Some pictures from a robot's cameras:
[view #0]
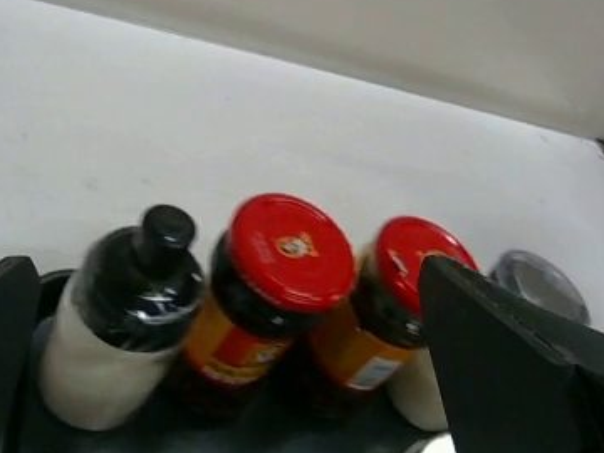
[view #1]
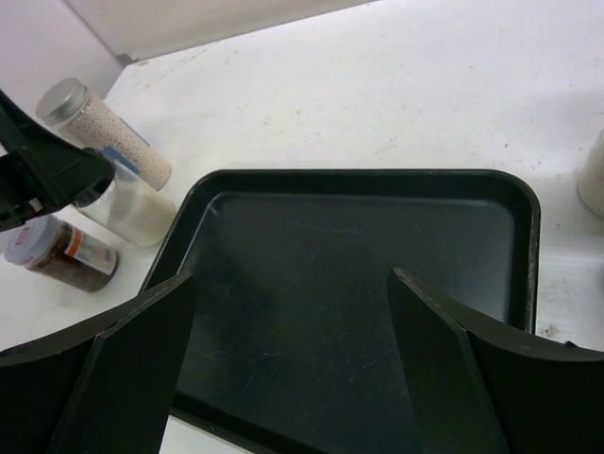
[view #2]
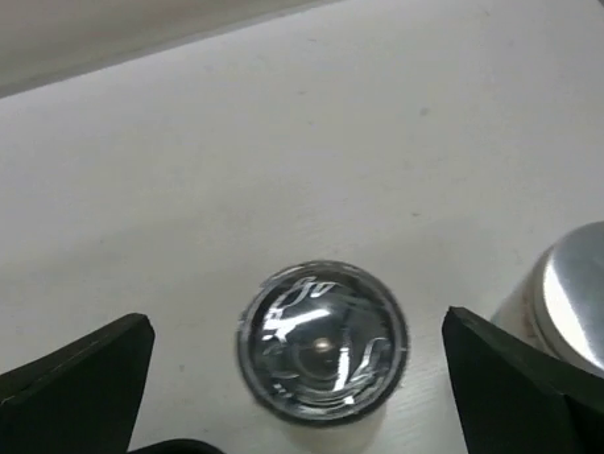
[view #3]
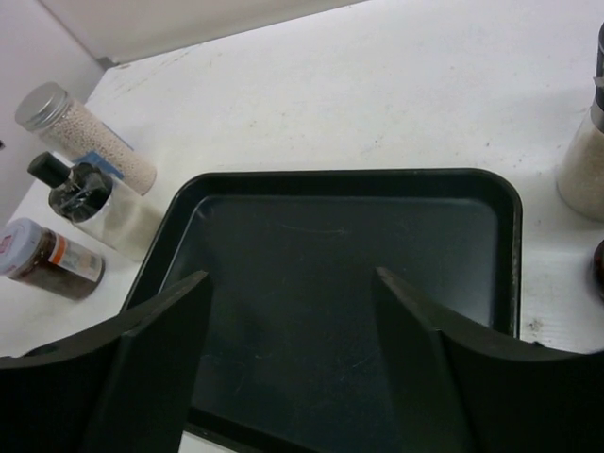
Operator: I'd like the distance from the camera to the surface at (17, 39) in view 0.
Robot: Its depth is about 51.3 centimetres.
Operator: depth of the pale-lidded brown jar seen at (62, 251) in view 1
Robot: The depth is 38.5 centimetres.
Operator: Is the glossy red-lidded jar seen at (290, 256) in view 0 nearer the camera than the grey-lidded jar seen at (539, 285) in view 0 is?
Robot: yep
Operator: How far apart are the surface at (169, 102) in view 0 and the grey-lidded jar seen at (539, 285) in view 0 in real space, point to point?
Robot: About 32.8 centimetres.
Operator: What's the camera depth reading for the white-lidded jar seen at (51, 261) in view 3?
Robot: Looks like 38.1 centimetres.
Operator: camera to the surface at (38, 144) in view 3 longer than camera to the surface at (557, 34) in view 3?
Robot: yep
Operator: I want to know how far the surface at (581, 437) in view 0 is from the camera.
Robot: Somewhere near 8.0 centimetres.
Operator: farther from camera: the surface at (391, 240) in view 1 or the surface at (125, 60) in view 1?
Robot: The surface at (125, 60) in view 1 is farther.
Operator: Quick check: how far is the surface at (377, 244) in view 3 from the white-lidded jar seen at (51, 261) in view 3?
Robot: That's roughly 33.2 centimetres.
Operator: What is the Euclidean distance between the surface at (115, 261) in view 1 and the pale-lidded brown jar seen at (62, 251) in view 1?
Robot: It's about 6.8 centimetres.
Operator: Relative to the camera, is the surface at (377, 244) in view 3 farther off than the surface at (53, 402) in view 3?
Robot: yep
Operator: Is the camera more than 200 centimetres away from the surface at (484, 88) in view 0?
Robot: nope
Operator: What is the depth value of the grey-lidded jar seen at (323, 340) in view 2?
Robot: It's about 18.5 centimetres away.
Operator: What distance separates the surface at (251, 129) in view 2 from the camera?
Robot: The depth is 40.2 centimetres.
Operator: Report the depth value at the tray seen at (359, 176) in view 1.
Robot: About 33.8 centimetres.
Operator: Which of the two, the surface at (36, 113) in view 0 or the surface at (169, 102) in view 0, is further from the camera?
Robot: Probably the surface at (169, 102) in view 0.
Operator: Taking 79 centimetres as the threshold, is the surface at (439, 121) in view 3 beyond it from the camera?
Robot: nope
